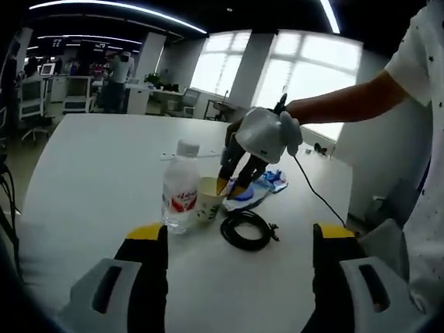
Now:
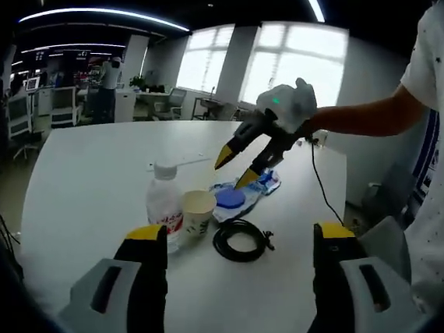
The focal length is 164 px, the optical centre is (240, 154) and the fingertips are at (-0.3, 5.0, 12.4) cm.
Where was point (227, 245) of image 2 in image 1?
[234, 232]
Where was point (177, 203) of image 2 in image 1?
[193, 183]
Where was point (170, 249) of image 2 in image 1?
[179, 230]
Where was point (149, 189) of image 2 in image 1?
[167, 167]
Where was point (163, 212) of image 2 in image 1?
[180, 188]
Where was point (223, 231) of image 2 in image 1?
[230, 219]
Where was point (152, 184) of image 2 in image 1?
[172, 162]
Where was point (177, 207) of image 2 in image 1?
[193, 186]
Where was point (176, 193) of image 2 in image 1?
[195, 172]
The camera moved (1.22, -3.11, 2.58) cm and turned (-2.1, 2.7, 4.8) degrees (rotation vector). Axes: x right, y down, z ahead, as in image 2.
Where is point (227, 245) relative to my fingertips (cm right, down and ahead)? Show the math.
In image 1: (234, 232)
Lens distortion: too large to triangulate
Estimated depth: about 28.6 cm
Right of the camera: about -2.6 cm
Down from the camera: about 17.9 cm
Offset = (right, down, depth) - fingertips = (-2.6, 17.9, 28.6) - (-0.3, 5.0, 12.4) = (-2.3, 12.9, 16.2) cm
Would closing now pinch that exact spot? no
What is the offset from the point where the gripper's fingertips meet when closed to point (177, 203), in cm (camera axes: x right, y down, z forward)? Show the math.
In image 1: (193, 183)
Lens distortion: too large to triangulate
Estimated depth: about 21.6 cm
Right of the camera: about -9.1 cm
Down from the camera: about 7.2 cm
Offset = (right, down, depth) - fingertips = (-9.1, 7.2, 21.6) - (-0.3, 5.0, 12.4) = (-8.8, 2.2, 9.2) cm
Would closing now pinch that exact spot? no
